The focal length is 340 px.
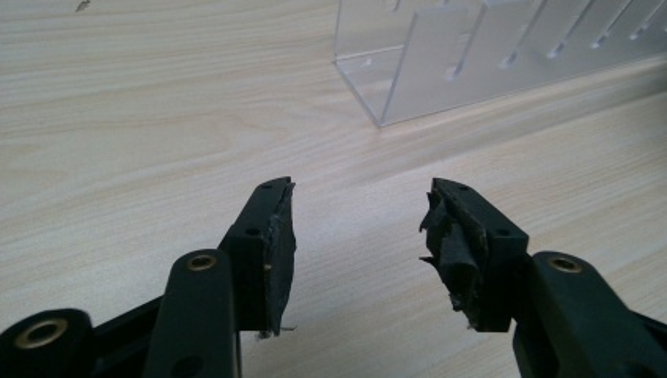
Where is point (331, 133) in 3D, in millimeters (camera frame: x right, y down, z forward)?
(-2, -32, 196)

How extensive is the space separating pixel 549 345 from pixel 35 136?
22.8 centimetres

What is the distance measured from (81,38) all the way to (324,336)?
0.778 feet

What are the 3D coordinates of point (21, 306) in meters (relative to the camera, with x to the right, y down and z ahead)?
(-0.119, 0.045, 0.130)

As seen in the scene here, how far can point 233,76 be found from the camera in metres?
0.213

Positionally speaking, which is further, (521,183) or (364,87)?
(364,87)

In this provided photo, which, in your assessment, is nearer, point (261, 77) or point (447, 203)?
point (447, 203)

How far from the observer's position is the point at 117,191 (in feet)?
0.527

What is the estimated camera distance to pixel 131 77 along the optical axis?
0.204 meters

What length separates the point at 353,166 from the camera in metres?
0.185

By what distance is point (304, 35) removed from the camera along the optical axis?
0.244 metres

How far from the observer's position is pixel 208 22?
241 mm

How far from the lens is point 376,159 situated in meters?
0.189

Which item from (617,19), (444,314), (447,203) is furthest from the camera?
(617,19)

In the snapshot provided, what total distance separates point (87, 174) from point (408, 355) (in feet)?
0.552

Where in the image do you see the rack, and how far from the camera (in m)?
(488, 54), 0.185 m

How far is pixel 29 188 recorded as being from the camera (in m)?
0.157
